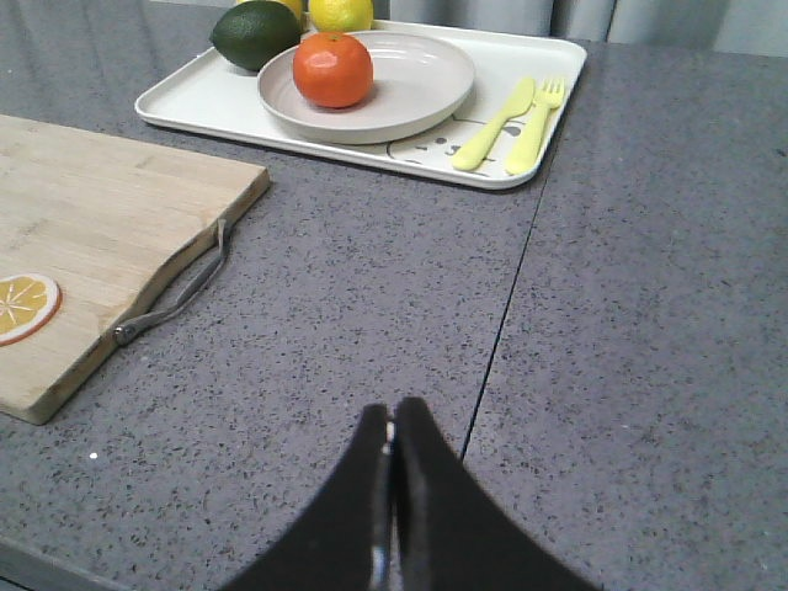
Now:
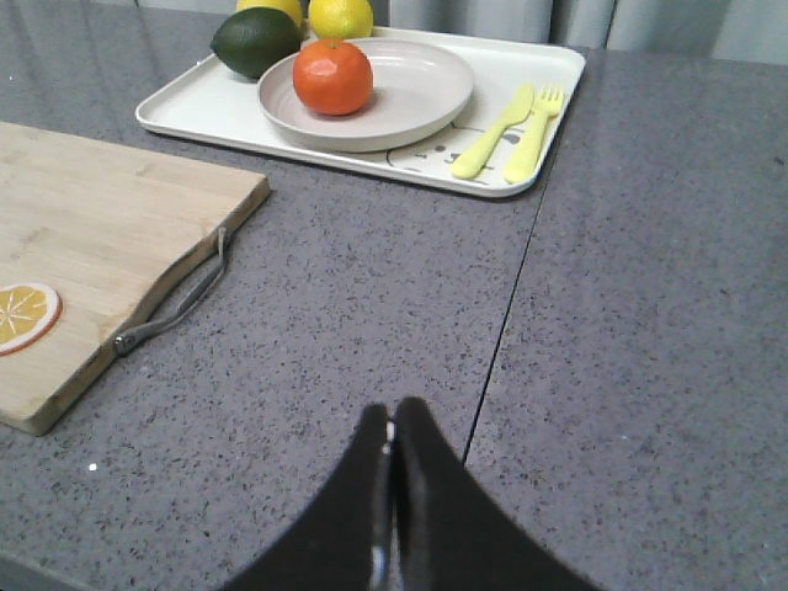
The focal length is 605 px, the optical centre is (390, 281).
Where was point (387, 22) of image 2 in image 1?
[387, 15]
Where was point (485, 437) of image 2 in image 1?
[486, 426]
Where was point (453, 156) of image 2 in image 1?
[454, 149]
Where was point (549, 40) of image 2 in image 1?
[550, 32]
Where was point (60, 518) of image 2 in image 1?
[62, 506]
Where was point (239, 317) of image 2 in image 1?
[239, 307]
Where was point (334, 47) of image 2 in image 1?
[334, 39]
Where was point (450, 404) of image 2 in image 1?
[450, 394]
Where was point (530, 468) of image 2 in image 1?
[530, 457]
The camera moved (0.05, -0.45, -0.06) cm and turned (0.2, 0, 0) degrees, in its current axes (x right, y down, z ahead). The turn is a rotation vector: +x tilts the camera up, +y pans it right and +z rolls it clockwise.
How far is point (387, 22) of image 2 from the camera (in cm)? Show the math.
Match in image 1: (387, 15)
Lens distortion: small
Without the rotation = (387, 15) rotated by (-0.2, 0, 0) degrees = (387, 18)
Disparity in y = 18 - 22 = -4 px, too small to triangulate
Estimated depth: about 73.3 cm
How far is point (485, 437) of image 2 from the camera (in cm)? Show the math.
Match in image 1: (486, 426)
Lens distortion: small
Without the rotation = (486, 426) rotated by (-0.2, 0, 0) degrees = (486, 428)
Disparity in y = 428 - 437 = -9 px, too small to triangulate
Estimated depth: about 31.2 cm
